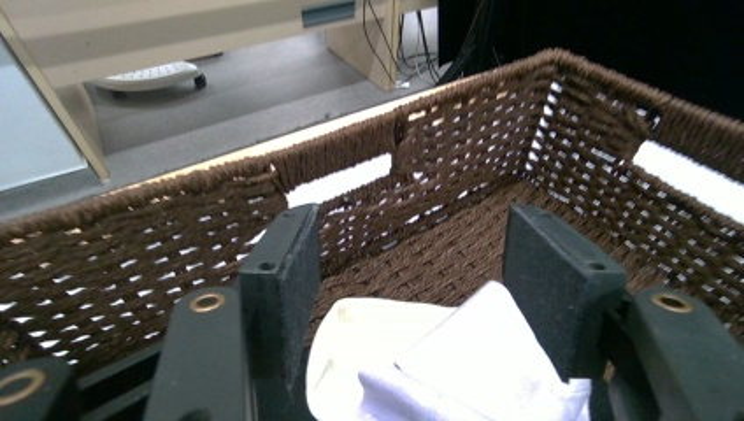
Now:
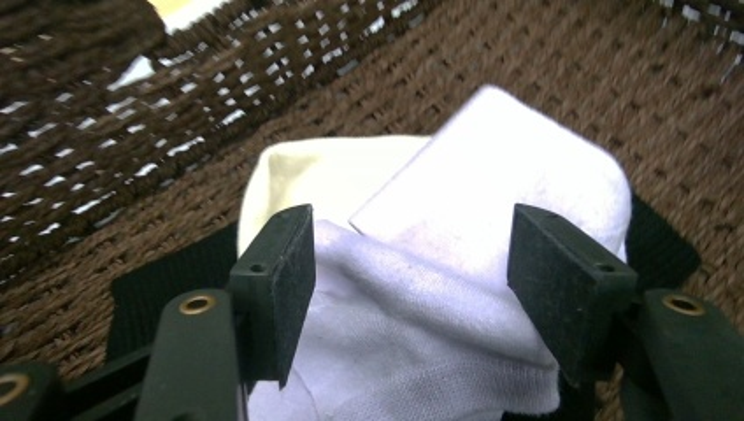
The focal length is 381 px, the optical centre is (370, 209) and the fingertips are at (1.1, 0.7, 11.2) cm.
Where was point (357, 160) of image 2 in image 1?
[396, 318]
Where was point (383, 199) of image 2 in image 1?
[420, 350]
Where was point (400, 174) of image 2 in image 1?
[432, 333]
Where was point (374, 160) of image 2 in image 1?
[409, 320]
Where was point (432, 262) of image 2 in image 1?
[457, 397]
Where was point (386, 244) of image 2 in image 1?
[422, 382]
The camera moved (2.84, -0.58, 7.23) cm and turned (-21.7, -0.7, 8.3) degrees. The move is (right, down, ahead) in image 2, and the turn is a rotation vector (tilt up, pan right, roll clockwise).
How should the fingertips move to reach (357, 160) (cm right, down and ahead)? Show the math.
Match in image 1: (396, 318)
Lens distortion: small
Without the rotation = (396, 318) rotated by (21.7, 0.7, -8.3) degrees = (404, 166)
Shift in x = 404 - 357 = 47 px
Pixels from centre = 404 - 370 = 34 px
Depth = (focal length * move right - pixels from centre * move ahead) / shift = (381 * 2.84 - 34 * 7.23) / 47 = (1082.04 - 245.82) / 47 = 836.22 / 47 = 17.8 cm
Right of the camera = (x - centre x) * depth / focal length = (357 - 370) * 17.8 / 381 = -0.6 cm
Down from the camera = (y - centre y) * depth / focal length = (160 - 209) * 17.8 / 381 = -2.3 cm
From the fingertips = (right, down, depth) - fingertips = (-0.6, -2.3, 17.8) - (1.1, 0.7, 11.2) = (-1.7, -3.0, 6.6) cm
Would the fingertips close on that exact spot? no
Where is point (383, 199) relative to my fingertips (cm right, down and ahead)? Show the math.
Match in image 1: (420, 350)
Lens distortion: small
Without the rotation = (420, 350) rotated by (21.7, 0.7, -8.3) degrees = (430, 192)
Shift in x = 430 - 383 = 47 px
Pixels from centre = 430 - 370 = 60 px
Depth = (focal length * move right - pixels from centre * move ahead) / shift = (381 * 2.84 - 60 * 7.23) / 47 = (1082.04 - 433.8) / 47 = 648.24 / 47 = 13.8 cm
Right of the camera = (x - centre x) * depth / focal length = (383 - 370) * 13.8 / 381 = 0.5 cm
Down from the camera = (y - centre y) * depth / focal length = (199 - 209) * 13.8 / 381 = -0.4 cm
From the fingertips = (right, down, depth) - fingertips = (0.5, -0.4, 13.8) - (1.1, 0.7, 11.2) = (-0.6, -1.1, 2.6) cm
Would the fingertips close on that exact spot? no
